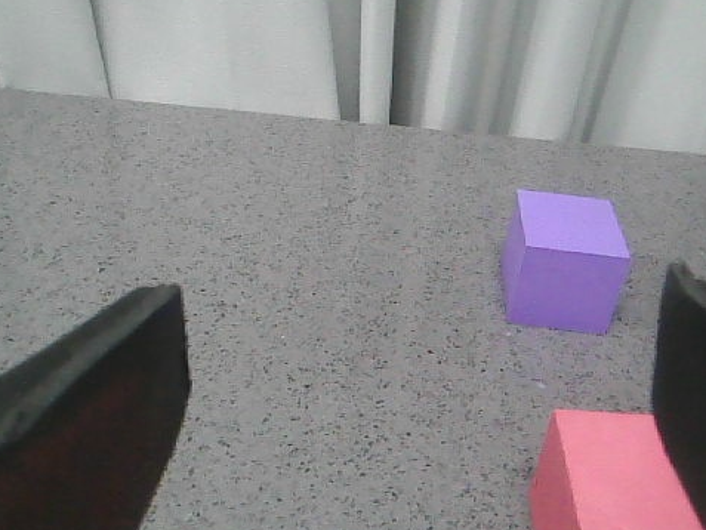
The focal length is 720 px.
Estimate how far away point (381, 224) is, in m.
0.518
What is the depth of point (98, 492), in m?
0.077
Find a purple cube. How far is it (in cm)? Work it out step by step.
Location: (567, 259)
Edge pixels: (557, 328), (574, 196)
Span in pixels = sqrt((574 - 557)^2 + (328 - 196)^2) = 133 px
Physical span: about 8.3 cm
Depth = focal length * physical span / span in pixels = 720 * 8.3 / 133 = 44.9 cm
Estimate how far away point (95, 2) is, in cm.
60.3
